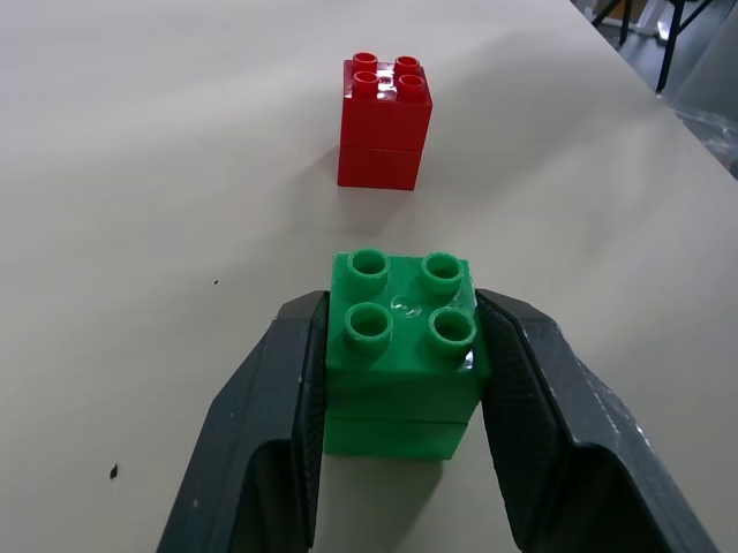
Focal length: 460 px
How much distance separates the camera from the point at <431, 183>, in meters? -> ~0.191 m
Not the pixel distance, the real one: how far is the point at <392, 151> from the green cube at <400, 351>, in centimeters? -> ~10.5 cm
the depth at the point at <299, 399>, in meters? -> ~0.066 m
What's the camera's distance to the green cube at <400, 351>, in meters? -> ~0.087 m
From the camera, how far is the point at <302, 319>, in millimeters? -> ~83 mm
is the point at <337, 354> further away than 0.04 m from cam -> yes
